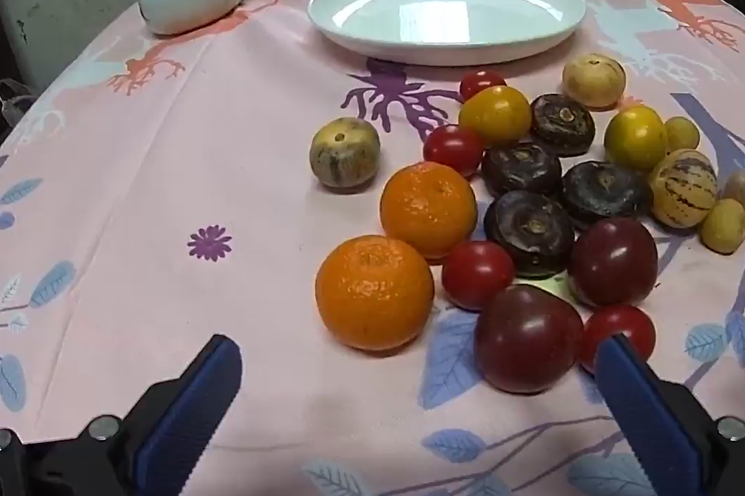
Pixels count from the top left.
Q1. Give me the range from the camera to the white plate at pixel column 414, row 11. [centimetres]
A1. Roughly 39.2 cm from the viewpoint.

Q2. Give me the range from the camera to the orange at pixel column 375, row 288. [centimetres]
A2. Roughly 15.3 cm from the viewpoint.

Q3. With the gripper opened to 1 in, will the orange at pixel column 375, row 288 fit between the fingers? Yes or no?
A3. No

